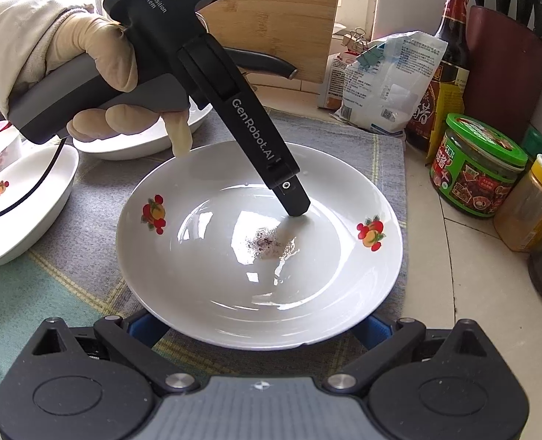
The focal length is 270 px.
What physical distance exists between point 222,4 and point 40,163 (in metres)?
0.336

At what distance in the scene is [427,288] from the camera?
0.571ft

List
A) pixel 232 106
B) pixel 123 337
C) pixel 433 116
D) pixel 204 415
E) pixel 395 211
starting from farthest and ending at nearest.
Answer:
pixel 433 116 > pixel 395 211 > pixel 232 106 > pixel 123 337 > pixel 204 415

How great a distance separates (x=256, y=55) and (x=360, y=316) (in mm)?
341

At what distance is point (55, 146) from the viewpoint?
0.243m

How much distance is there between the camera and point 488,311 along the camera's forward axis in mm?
158

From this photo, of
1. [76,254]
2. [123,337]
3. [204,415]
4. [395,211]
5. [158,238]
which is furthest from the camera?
[395,211]

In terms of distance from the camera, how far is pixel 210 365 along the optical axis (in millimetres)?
132

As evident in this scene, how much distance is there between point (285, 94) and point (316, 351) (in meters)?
0.400

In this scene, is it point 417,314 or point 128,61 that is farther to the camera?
point 417,314

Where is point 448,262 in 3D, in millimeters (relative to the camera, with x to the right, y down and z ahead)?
(148, 33, 192)

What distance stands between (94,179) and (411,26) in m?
0.478

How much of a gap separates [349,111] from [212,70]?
0.277m

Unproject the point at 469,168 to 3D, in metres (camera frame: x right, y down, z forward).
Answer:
(0.191, -0.053, 0.211)

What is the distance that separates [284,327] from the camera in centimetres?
12.0

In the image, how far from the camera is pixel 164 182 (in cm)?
17.5

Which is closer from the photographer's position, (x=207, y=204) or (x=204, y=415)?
(x=204, y=415)

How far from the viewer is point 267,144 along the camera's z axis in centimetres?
13.3

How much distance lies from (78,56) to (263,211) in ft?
0.544

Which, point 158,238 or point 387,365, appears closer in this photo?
point 387,365

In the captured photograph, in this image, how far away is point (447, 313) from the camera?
6.25 inches

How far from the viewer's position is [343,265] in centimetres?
15.8

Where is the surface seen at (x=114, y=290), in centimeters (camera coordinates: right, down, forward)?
(-10.6, 4.7, 16.0)
